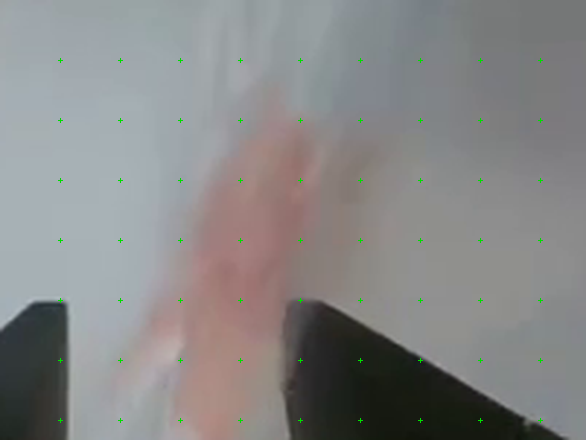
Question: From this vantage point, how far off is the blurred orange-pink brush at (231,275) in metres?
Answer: 0.159 m

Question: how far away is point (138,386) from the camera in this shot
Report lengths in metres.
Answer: 0.163 m

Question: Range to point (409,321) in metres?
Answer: 0.161 m

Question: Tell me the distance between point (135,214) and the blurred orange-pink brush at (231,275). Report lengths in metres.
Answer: 0.019 m

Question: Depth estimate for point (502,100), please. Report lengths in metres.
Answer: 0.146 m

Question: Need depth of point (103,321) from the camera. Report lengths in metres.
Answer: 0.161 m

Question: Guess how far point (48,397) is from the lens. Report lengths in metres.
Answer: 0.080 m

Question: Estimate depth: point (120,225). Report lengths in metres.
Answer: 0.158 m

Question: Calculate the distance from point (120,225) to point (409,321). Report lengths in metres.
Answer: 0.050 m

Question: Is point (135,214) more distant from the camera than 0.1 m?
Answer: yes

